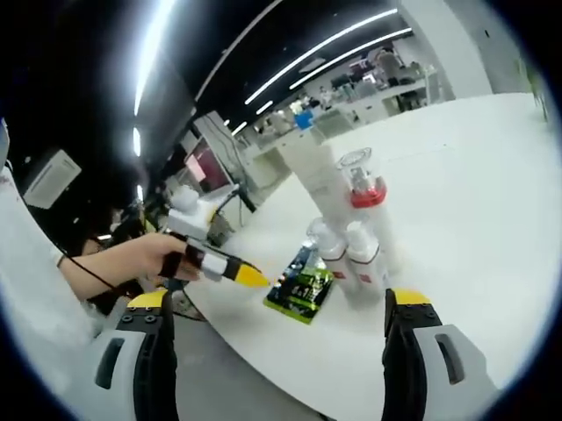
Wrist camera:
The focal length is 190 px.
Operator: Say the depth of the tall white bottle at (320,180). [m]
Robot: 0.203 m.
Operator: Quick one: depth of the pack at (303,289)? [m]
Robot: 0.283 m.
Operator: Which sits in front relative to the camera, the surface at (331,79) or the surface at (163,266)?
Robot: The surface at (163,266).
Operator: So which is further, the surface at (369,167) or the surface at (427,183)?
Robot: The surface at (427,183).
